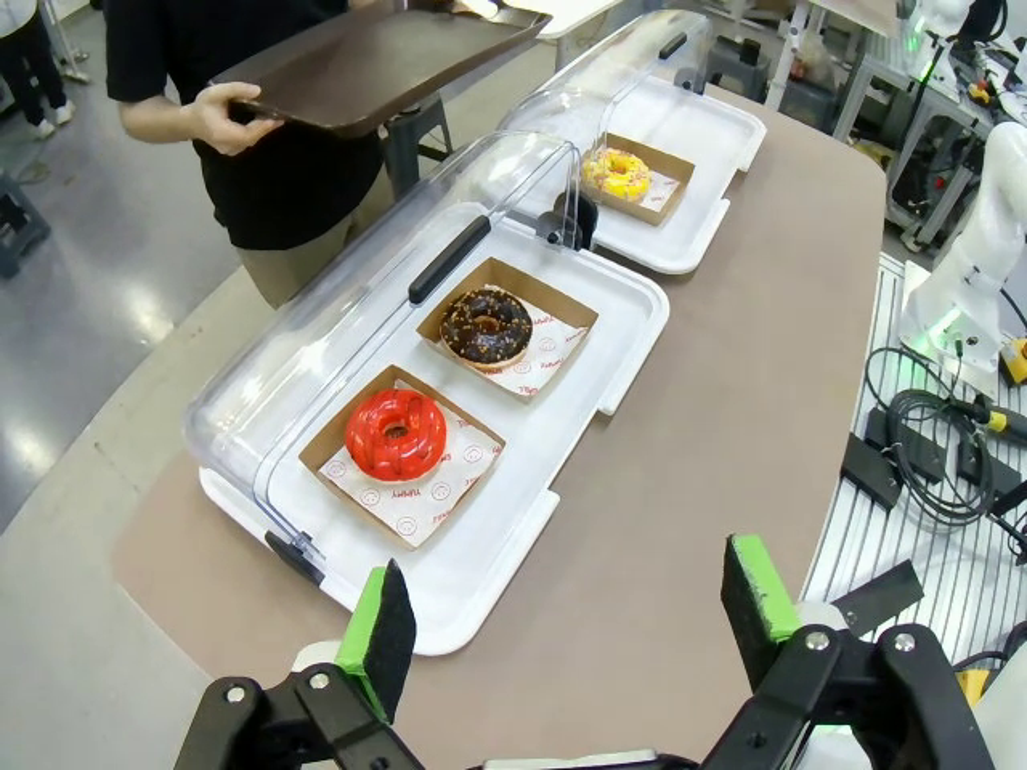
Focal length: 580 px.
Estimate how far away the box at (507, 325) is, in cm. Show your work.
Real span ≈ 14.2 cm
Edges: (450, 292), (566, 360)
Span in the image = √((566 - 450)² + (360 - 292)²) = 134 px
Depth = focal length · real span / span in the image = 580 · 14.2 / 134 = 61.5 cm
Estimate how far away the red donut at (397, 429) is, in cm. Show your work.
Real span ≈ 9.0 cm
Edges: (345, 435), (445, 435)
Span in the image = 445 - 345 = 100 px
Depth = focal length · real span / span in the image = 580 · 9.0 / 100 = 52.2 cm
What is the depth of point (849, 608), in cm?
59.5
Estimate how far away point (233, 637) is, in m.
0.441
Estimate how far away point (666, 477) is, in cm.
53.9
